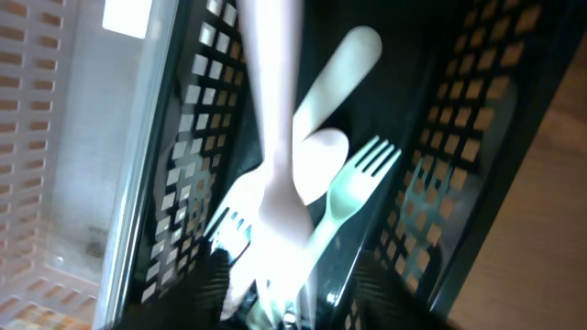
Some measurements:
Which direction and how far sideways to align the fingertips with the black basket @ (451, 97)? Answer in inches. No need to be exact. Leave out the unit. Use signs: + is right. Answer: 3
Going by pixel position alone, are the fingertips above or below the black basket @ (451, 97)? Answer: below
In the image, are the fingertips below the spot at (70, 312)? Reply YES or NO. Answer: NO
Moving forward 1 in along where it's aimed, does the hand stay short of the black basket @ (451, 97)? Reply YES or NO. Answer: YES
